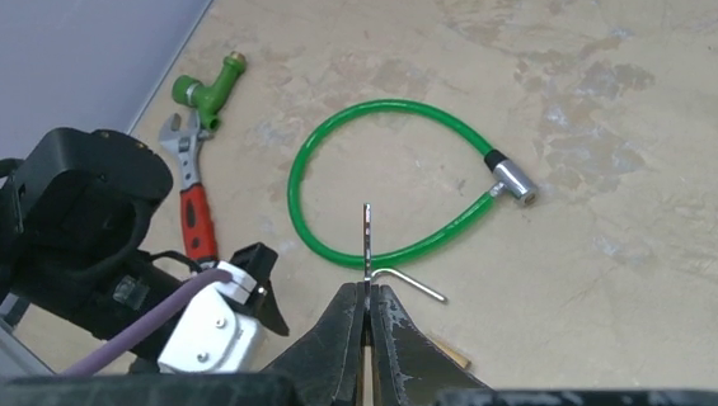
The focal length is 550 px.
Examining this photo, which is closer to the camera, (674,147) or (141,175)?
(141,175)

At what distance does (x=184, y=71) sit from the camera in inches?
30.30

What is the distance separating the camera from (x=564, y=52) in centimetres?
53.0

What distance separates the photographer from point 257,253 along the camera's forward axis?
0.38 metres

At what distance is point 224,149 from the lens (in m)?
0.68

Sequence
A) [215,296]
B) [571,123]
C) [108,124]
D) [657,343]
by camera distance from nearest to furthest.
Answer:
[215,296] < [657,343] < [571,123] < [108,124]

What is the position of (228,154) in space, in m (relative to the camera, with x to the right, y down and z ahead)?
(-0.157, -0.059, 0.671)

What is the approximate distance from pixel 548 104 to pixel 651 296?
199mm

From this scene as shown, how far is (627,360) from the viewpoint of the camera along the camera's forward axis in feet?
1.34

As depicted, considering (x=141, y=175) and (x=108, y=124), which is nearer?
(x=141, y=175)

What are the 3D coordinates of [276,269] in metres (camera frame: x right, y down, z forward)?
(-0.085, 0.069, 0.576)

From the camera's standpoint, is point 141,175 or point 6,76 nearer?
point 141,175

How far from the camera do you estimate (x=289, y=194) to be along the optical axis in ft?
1.95

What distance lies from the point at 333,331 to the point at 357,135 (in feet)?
1.66

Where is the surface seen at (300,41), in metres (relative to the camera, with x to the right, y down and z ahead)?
(-0.073, -0.203, 0.695)

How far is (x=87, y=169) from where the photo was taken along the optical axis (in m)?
0.29

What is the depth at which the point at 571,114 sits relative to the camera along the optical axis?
1.651 feet

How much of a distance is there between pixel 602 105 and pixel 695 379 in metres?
0.24

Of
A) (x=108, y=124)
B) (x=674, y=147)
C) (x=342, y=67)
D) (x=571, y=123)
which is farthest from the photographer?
(x=108, y=124)

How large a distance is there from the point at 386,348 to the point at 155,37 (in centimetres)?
83.8

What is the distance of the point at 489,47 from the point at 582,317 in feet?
0.96

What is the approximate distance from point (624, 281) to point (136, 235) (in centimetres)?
35.9

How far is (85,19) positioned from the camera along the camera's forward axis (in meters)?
0.74
